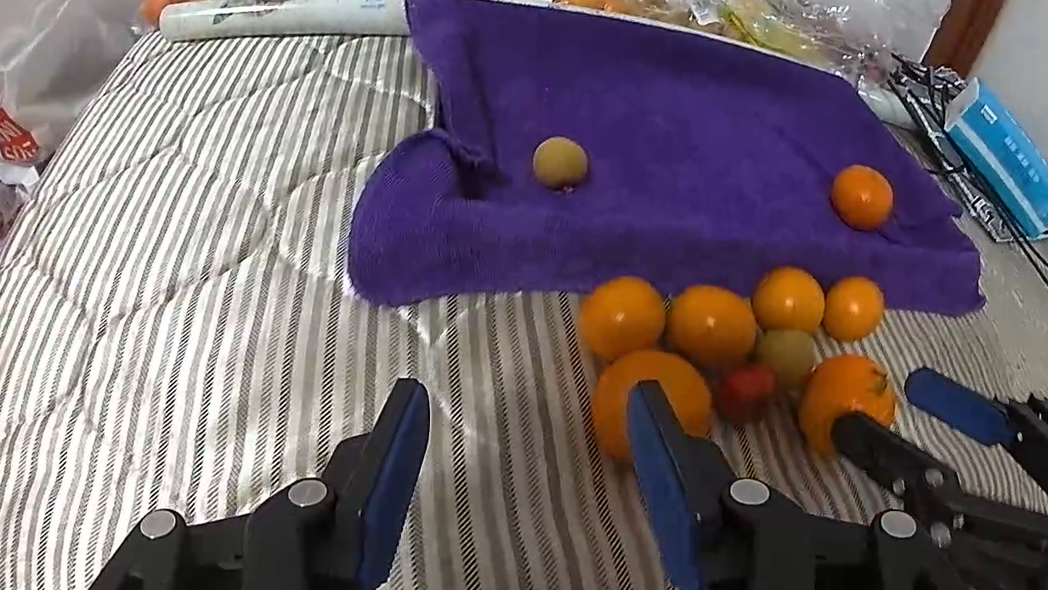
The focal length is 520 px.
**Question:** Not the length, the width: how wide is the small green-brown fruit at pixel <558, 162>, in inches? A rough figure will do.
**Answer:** 1 inch

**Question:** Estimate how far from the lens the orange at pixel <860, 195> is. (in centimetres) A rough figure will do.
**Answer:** 27 centimetres

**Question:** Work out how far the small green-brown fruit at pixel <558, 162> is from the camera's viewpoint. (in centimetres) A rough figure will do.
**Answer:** 24 centimetres

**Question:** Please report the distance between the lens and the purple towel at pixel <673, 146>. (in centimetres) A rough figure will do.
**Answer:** 30 centimetres

